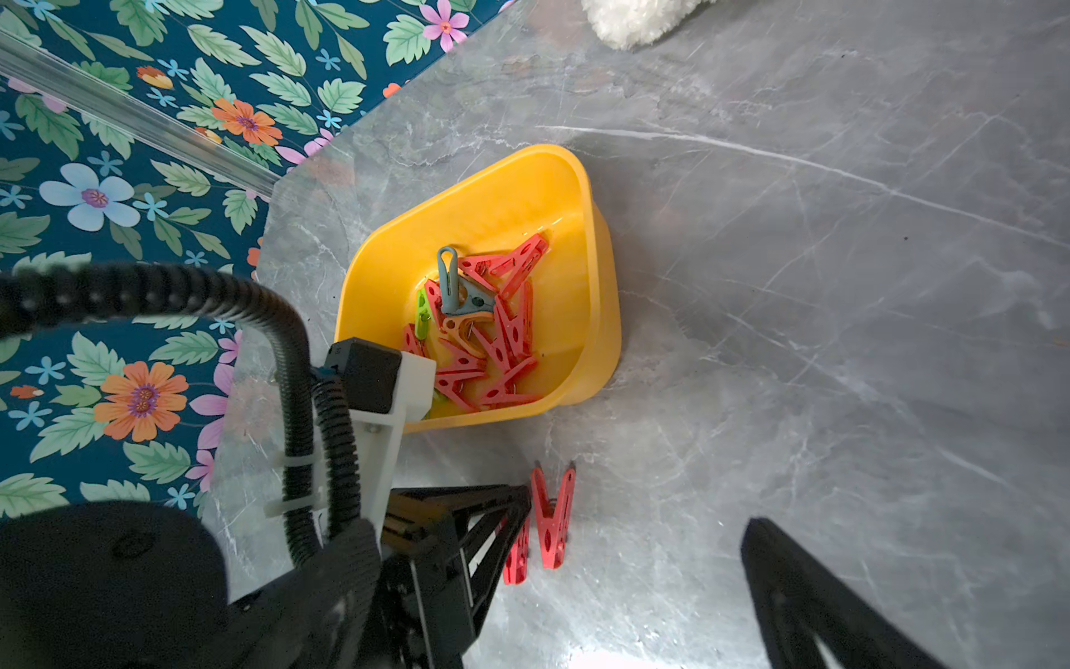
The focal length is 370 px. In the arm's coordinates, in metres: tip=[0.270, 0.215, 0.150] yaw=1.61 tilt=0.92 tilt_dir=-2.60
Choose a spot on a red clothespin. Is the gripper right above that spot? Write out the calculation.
Red clothespin: at (550, 522)
Spot straight below the gripper: (690, 495)
Gap right in the picture ≈ -0.086 m
Gap up in the picture ≈ -0.019 m
Picture right, in the arm's axes = (cos(yaw), sin(yaw)) = (cos(1.61), sin(1.61)) = (-0.039, 0.999)
Picture up, in the arm's axes = (-sin(yaw), cos(yaw)) = (-0.999, -0.039)
Move = gap right · picture right + gap up · picture up = -0.086 · (-0.039, 0.999) + (-0.019) · (-0.999, -0.039) = (0.022, -0.085) m
Goal = tip + move = (0.270, 0.215) + (0.022, -0.085) = (0.292, 0.130) m
Length of the move = √(0.022² + (-0.085)²) = 0.088 m
Lined up (within 0.02 m)? 0.088 ≥ 0.02, so no
